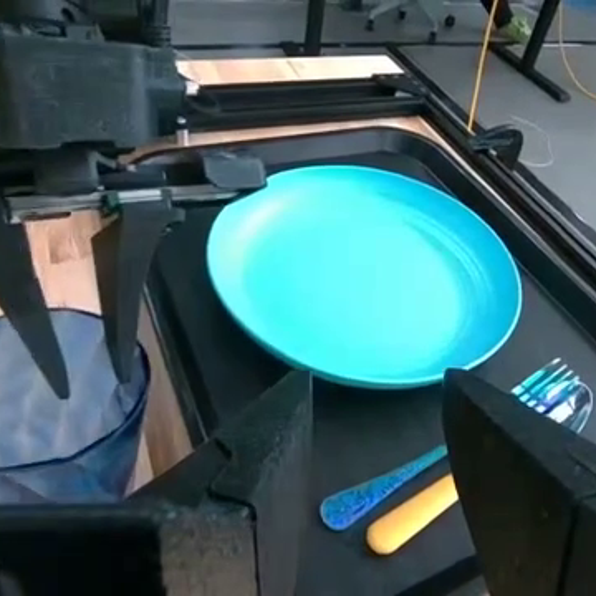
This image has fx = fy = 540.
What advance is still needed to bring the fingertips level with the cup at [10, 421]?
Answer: about 108 mm
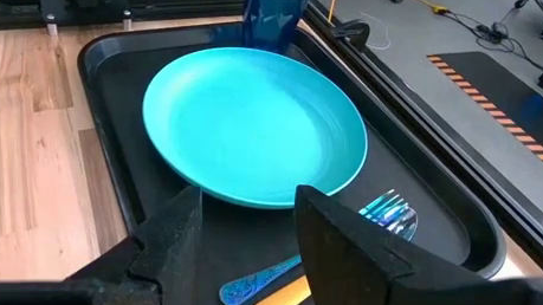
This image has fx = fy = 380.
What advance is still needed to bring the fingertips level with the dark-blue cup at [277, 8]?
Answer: about 423 mm
